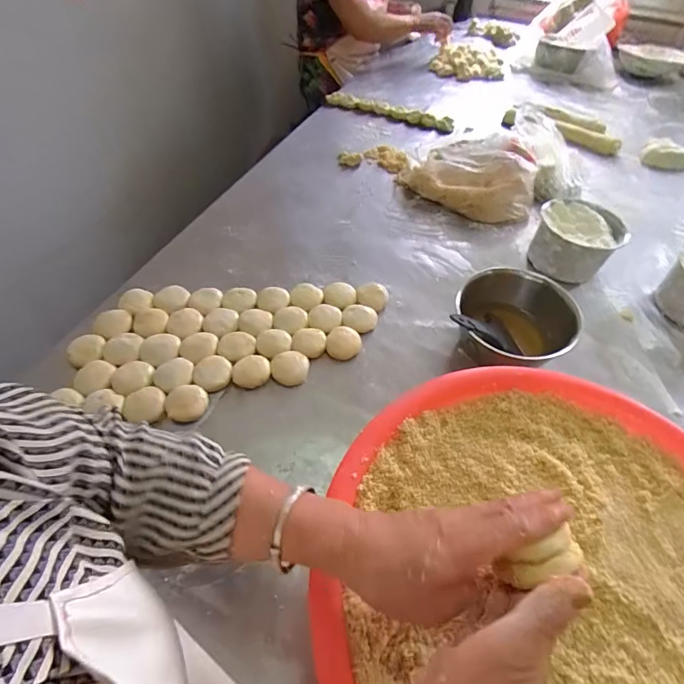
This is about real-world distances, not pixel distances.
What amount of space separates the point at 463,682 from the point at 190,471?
0.729ft

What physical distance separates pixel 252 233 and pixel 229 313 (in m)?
0.22

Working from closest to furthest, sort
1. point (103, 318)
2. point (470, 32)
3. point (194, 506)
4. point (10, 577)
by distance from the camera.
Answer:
point (10, 577)
point (194, 506)
point (103, 318)
point (470, 32)

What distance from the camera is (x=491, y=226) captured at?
2.835 feet

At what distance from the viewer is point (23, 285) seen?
1.31m

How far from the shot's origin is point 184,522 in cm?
30.1

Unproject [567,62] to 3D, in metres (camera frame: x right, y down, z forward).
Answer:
(0.705, -0.872, 1.278)

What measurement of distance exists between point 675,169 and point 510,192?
0.52 m

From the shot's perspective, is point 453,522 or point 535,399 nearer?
point 453,522

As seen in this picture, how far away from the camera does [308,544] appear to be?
28.8 cm

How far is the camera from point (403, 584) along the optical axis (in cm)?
27.0

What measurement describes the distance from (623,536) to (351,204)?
2.443 feet

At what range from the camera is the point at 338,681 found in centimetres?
30.9

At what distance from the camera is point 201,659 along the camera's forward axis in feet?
1.20

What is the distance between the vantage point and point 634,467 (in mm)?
425

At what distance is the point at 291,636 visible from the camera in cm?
43.2

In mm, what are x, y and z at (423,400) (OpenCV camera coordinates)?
(90, 64, 453)

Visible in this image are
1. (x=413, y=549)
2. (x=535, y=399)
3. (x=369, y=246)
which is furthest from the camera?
(x=369, y=246)

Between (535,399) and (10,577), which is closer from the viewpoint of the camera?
(10,577)

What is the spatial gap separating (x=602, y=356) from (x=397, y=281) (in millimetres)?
356

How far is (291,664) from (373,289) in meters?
0.52

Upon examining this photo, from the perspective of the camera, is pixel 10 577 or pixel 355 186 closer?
pixel 10 577

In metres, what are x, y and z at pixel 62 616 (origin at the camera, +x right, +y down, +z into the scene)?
(-0.143, 0.140, 0.209)
